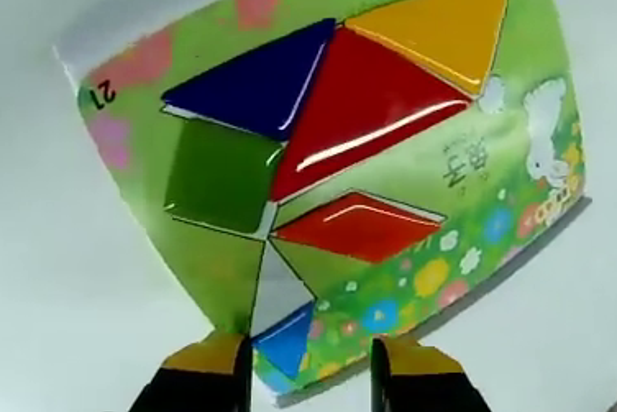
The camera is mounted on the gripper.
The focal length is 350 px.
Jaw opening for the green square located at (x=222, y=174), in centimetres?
3.3
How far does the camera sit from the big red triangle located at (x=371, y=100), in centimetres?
11.8
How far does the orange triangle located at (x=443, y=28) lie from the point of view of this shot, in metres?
0.118
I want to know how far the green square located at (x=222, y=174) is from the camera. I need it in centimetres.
11.2
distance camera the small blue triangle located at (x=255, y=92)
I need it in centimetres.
10.8
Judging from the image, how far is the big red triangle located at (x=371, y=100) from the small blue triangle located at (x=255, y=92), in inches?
1.6
